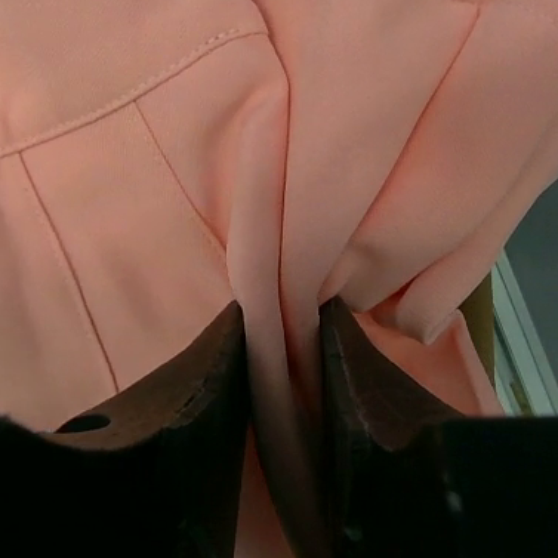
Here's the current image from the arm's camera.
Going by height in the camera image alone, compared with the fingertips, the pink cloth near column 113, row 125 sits higher.
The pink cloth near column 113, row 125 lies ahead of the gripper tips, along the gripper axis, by 5 centimetres.
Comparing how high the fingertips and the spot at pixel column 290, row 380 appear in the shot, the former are higher.
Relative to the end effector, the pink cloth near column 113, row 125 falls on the left.
